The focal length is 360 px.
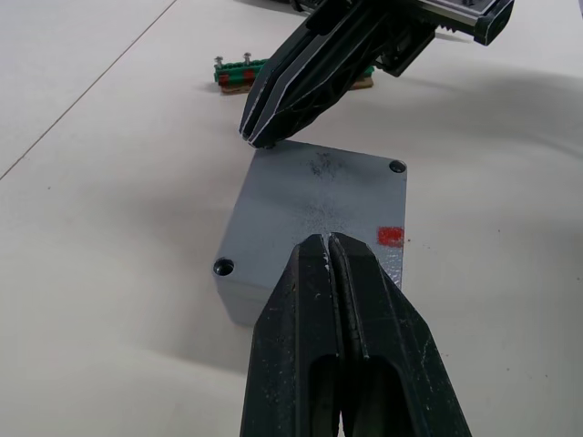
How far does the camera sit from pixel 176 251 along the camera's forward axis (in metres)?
0.202

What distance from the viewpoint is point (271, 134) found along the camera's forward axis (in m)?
0.156

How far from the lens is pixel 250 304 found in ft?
0.479

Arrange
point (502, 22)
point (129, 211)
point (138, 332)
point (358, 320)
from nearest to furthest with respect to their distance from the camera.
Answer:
1. point (358, 320)
2. point (502, 22)
3. point (138, 332)
4. point (129, 211)

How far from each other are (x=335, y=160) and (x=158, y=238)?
0.112m

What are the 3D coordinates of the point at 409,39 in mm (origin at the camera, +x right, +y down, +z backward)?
(51, -74, -152)

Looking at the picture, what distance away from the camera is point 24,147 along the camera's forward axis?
24.4 centimetres

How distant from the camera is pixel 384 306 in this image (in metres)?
0.065

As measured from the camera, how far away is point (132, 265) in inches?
7.72

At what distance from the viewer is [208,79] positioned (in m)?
0.291

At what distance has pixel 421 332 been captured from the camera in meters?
0.062

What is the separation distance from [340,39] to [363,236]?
7.9 cm

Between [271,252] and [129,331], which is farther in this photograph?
[129,331]

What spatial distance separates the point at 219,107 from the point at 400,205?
0.175 meters

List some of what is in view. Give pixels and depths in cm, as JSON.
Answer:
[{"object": "grey box", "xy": [239, 301], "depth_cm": 14.7}, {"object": "grey lid", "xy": [319, 205], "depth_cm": 15.3}, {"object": "small green circuit board", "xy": [238, 76], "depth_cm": 27.7}]

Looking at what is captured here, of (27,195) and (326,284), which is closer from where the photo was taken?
(326,284)

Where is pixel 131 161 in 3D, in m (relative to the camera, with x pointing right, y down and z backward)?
(-0.106, -0.035, -0.240)

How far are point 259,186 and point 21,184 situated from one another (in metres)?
0.172
